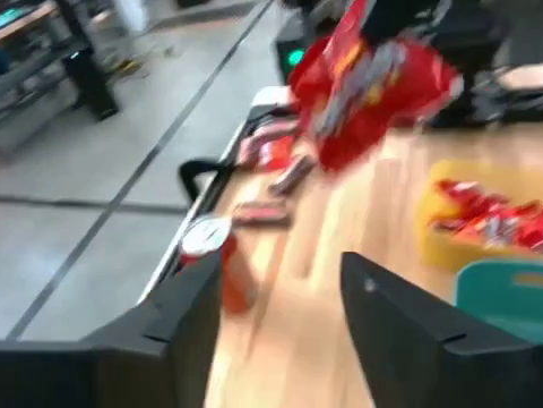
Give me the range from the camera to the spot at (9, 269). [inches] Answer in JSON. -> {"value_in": 78.5}
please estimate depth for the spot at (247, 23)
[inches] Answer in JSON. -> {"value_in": 167.2}
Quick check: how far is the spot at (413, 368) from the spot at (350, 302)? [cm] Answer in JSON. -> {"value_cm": 3.0}
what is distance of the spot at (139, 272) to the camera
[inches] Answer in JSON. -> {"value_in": 68.7}
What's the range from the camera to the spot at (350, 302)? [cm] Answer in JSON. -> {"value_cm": 9.8}
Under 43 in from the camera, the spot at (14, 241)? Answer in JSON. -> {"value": false}
